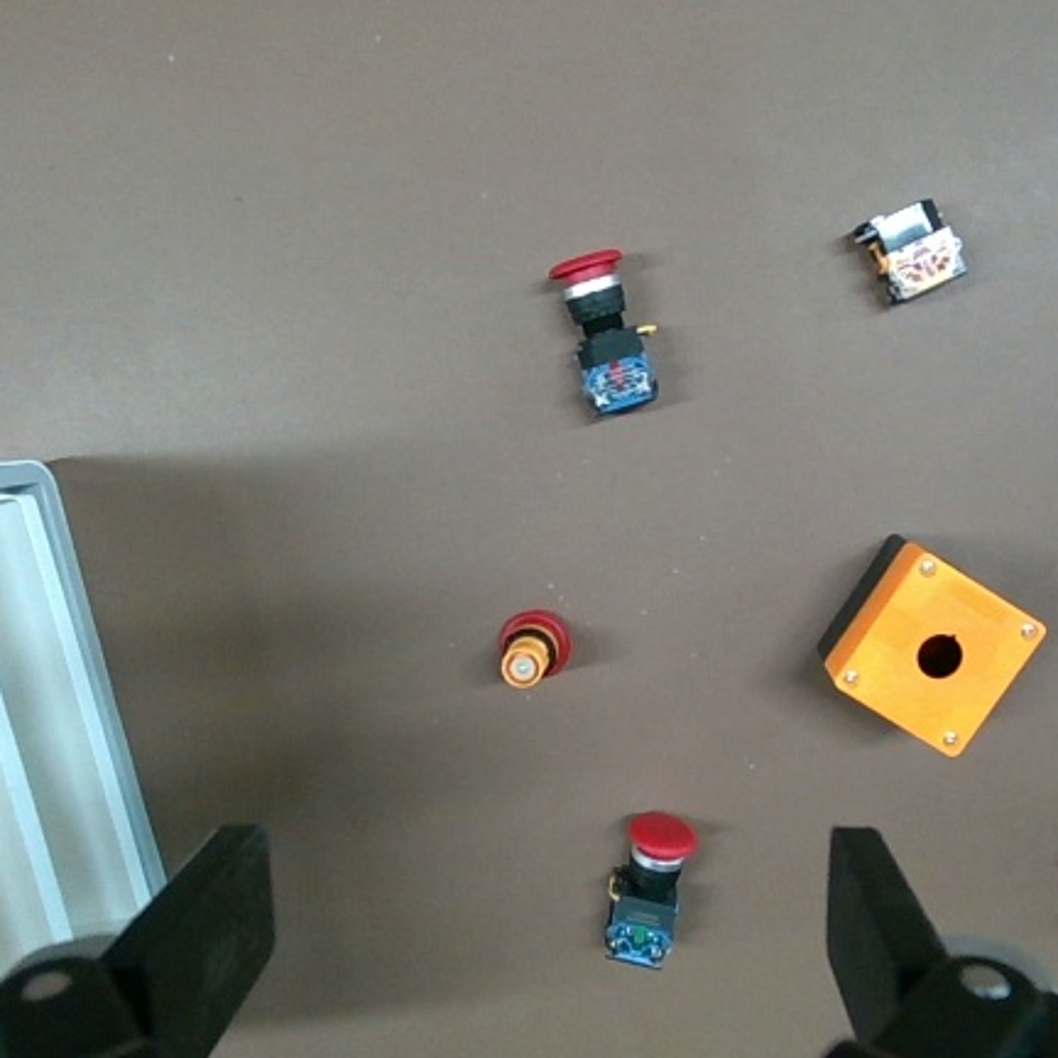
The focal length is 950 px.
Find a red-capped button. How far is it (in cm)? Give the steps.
Position in the image: (657, 831)
Endpoints: (630, 836), (696, 836)
Size in pixels = 696 − 630 = 66 px
Physical size ≈ 3.7 cm
Depth = focal length × physical size ÷ size in pixels = 950 × 3.7 ÷ 66 = 53.3 cm
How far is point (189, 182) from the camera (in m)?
0.492
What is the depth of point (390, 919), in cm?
55.2
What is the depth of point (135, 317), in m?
0.504
